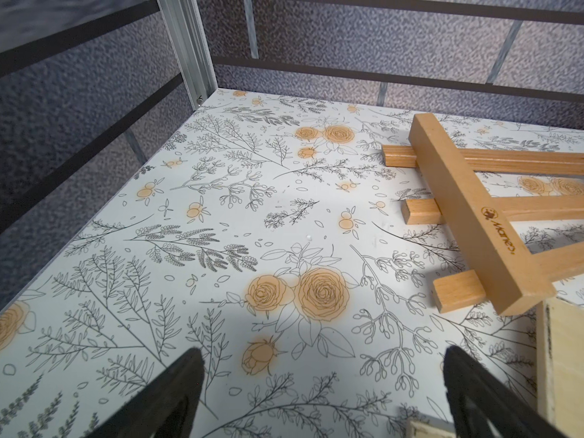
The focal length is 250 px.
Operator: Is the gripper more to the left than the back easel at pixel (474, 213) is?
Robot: Yes.
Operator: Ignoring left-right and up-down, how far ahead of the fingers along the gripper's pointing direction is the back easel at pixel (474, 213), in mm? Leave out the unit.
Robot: 93
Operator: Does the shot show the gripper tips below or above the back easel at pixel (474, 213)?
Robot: Below.
